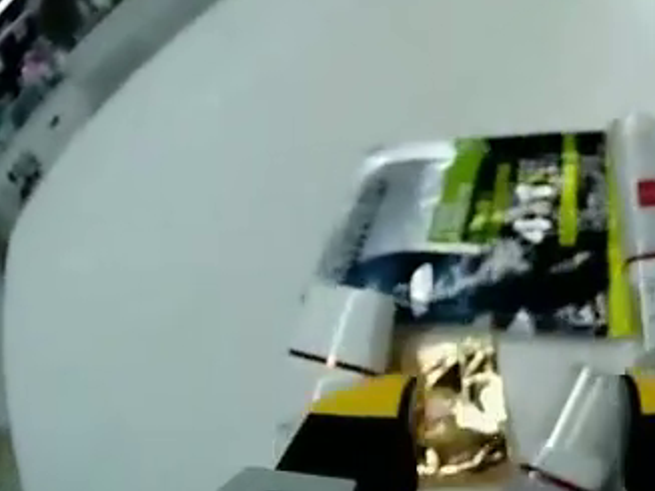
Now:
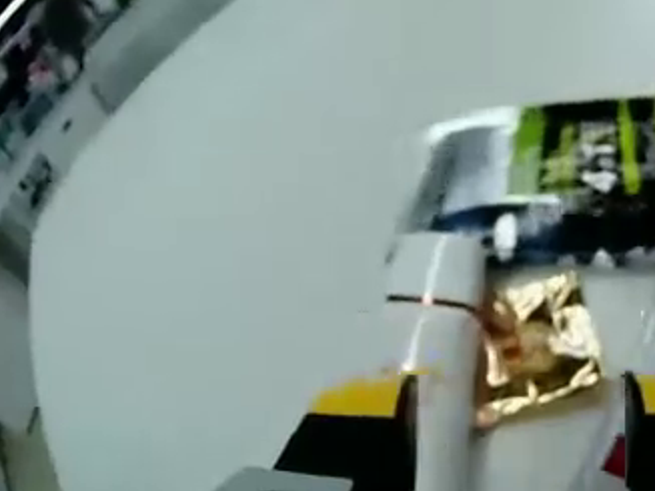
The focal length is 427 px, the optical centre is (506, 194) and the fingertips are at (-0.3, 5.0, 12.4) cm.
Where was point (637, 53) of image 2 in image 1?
[605, 85]
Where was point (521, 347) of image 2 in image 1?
[427, 413]
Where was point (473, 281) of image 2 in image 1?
[378, 345]
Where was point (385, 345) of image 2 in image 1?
[292, 399]
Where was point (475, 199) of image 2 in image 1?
[396, 244]
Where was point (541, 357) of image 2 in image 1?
[446, 427]
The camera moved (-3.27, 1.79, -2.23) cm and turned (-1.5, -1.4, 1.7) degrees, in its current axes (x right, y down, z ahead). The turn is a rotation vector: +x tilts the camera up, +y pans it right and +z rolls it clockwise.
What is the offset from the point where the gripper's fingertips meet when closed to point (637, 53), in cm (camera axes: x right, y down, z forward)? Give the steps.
Same point in image 1: (605, 85)
Lens distortion: too large to triangulate
Depth ~ 29.4 cm
Right of the camera ~ 9.7 cm
Down from the camera ~ -10.5 cm
From the fingertips = (right, down, depth) - fingertips = (9.7, -10.5, 29.4) - (-0.3, 5.0, 12.4) = (10.0, -15.5, 17.0) cm
Between the fingers? no
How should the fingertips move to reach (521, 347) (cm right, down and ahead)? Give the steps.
Same point in image 1: (427, 413)
Lens distortion: too large to triangulate
Depth ~ 17.8 cm
Right of the camera ~ 0.6 cm
Down from the camera ~ 6.7 cm
From the fingertips = (right, down, depth) - fingertips = (0.6, 6.7, 17.8) - (-0.3, 5.0, 12.4) = (0.9, 1.7, 5.4) cm
Between the fingers? no
